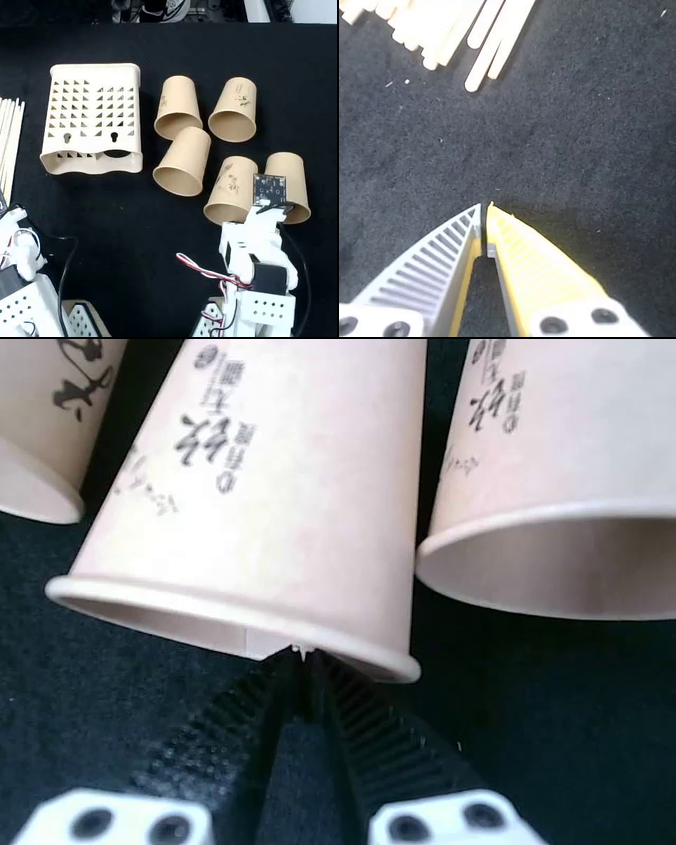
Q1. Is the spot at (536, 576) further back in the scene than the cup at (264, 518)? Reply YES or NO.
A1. YES

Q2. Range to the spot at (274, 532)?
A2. ~3 inches

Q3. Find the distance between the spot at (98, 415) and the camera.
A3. ~5 inches

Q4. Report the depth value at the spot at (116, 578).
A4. ~3 inches

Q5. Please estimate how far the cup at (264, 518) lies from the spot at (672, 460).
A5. ~2 inches

